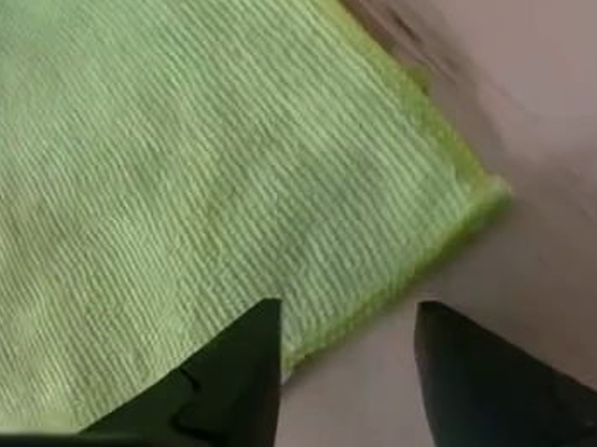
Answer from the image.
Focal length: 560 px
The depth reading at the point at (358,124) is one hundred twenty-one millimetres.
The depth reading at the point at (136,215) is one hundred forty-four millimetres.
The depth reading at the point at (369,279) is one hundred fifteen millimetres.
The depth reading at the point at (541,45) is one hundred eight millimetres.
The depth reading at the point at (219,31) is one hundred thirty-nine millimetres.
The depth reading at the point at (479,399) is seventy-seven millimetres.
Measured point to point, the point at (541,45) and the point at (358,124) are thirty-nine millimetres apart.
